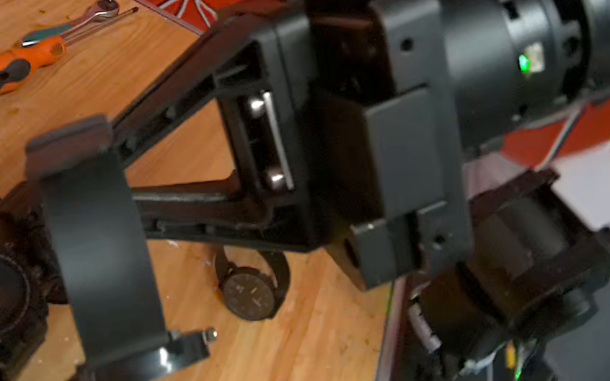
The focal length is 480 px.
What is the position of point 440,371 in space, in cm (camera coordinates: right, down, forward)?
(9.0, 12.0, 39.5)

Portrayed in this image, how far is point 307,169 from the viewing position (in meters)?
0.148

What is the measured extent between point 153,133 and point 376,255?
0.231ft

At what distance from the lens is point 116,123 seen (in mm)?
139

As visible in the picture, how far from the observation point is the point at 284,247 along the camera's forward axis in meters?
0.157

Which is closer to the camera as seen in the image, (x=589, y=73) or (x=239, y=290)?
(x=589, y=73)

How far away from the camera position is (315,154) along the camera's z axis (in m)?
0.147

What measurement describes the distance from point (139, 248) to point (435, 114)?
0.268 ft

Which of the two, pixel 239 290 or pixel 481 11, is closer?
pixel 481 11

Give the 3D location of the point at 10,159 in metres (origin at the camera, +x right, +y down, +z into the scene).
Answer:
(-0.215, -0.020, 0.316)

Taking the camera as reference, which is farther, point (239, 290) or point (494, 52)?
point (239, 290)

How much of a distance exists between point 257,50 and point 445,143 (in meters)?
0.053

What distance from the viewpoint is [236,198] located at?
15.9 centimetres

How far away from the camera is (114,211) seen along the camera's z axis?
118 mm

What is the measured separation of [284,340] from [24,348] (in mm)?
205

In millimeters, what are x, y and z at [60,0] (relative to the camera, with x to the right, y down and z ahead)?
(-255, -188, 455)

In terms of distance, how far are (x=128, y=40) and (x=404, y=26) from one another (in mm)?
420

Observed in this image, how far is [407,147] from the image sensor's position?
0.436 ft

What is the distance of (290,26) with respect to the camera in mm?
132

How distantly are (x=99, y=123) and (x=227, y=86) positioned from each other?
0.126 feet

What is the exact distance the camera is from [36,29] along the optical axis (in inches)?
15.98
